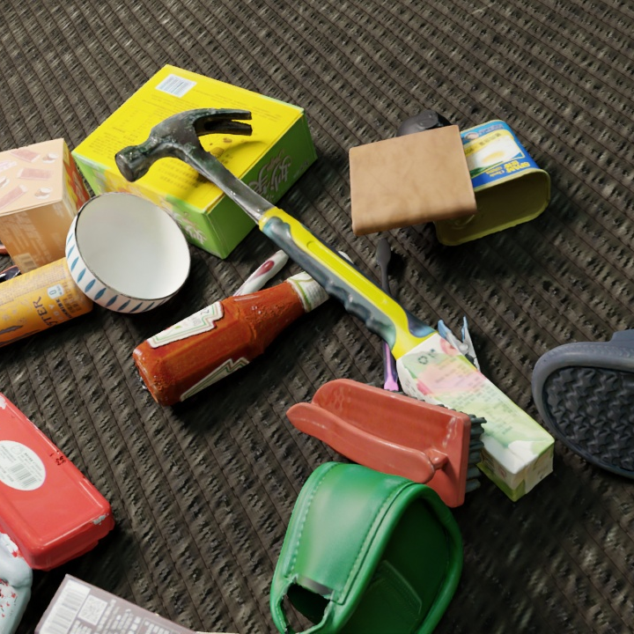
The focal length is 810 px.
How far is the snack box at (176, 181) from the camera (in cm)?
84.0
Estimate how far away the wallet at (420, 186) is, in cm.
69.0
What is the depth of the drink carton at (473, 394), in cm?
58.7
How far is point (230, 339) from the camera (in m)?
0.665
